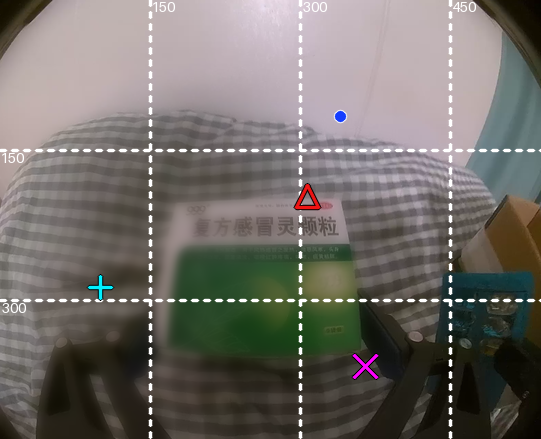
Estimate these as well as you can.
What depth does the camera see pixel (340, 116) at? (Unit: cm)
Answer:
24.8 cm.
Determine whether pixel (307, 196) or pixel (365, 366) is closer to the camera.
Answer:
Pixel (365, 366).
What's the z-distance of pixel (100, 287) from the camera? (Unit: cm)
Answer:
12.3 cm.
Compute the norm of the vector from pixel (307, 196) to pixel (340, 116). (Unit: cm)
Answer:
14.4 cm.
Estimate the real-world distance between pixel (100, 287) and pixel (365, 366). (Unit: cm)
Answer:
21.4 cm.
